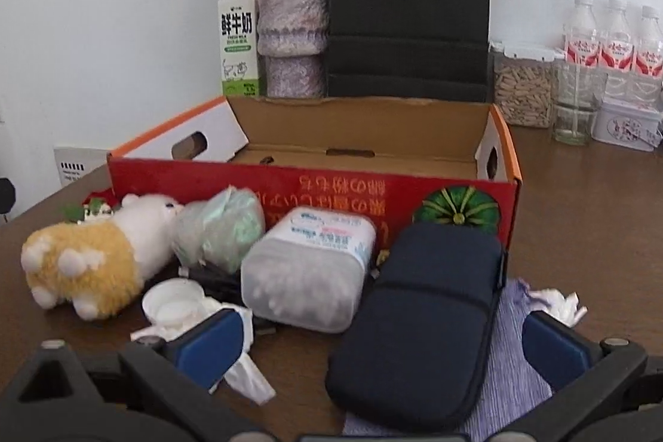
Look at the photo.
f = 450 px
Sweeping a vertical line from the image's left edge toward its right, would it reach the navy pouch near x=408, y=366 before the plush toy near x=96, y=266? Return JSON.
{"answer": "no"}
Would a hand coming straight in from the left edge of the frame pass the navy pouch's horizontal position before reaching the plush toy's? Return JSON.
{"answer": "no"}
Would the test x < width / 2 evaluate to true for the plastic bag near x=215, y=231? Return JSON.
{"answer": "yes"}
